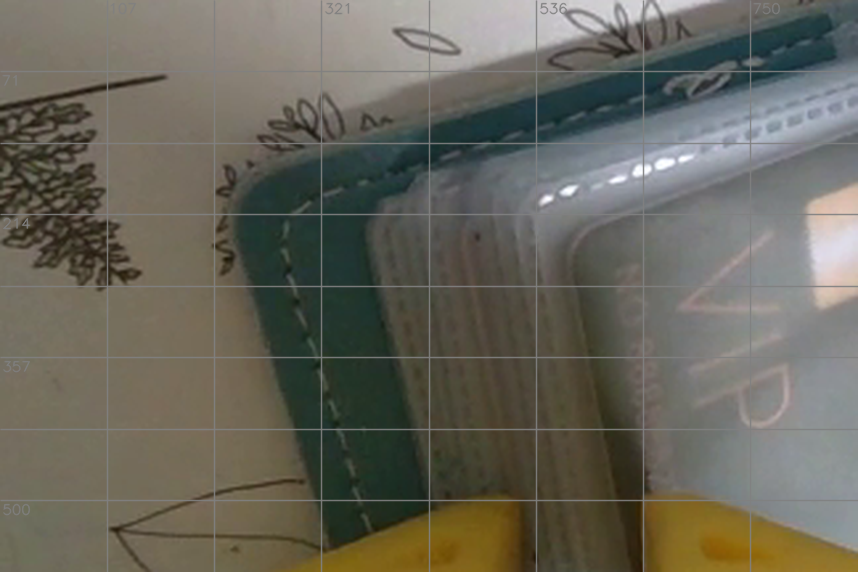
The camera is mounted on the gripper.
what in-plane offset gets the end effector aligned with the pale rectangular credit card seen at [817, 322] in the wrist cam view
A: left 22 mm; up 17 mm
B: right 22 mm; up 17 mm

B

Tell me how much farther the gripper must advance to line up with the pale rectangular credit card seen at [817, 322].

10 mm.

